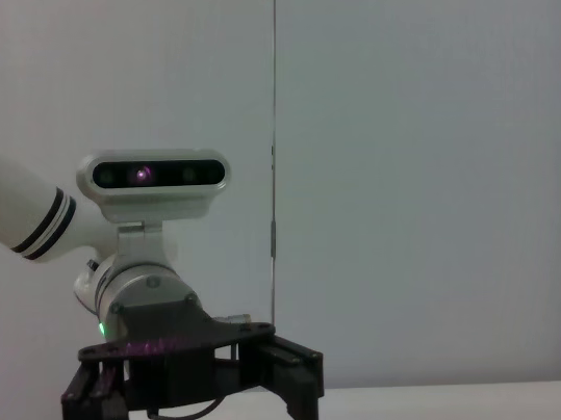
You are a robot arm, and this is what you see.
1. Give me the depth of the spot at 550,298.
Around 74.9 centimetres.
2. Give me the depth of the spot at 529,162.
Around 72.7 centimetres.
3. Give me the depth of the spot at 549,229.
Around 73.8 centimetres.
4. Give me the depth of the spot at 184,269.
Around 72.0 centimetres.
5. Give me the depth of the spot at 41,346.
Around 71.9 centimetres.
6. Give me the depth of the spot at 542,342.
Around 75.6 centimetres.
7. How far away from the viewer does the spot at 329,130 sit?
Around 70.9 centimetres.
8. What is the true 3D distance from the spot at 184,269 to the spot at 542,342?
Around 43.4 centimetres.
